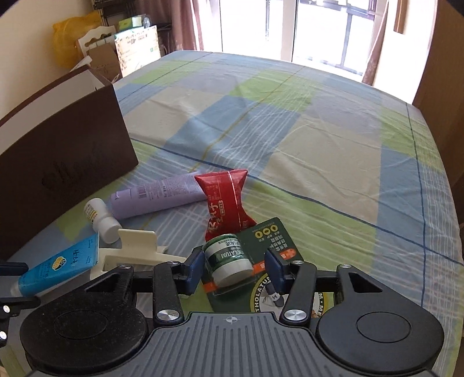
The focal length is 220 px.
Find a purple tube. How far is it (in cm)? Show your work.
Location: (168, 192)
Opposite edges: (153, 181), (160, 210)
Size in the image = sqrt((160 - 153)^2 + (210 - 181)^2) = 30 px
Actual size: about 3.1 cm
Distance = focal length * actual size / size in the image = 220 * 3.1 / 30 = 22.7 cm
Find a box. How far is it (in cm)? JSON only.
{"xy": [65, 141], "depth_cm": 17.3}
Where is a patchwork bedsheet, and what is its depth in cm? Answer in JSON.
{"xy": [342, 160], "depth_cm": 25.9}
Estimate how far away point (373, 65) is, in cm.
88.1
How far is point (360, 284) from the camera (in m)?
0.075
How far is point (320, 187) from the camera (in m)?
0.232
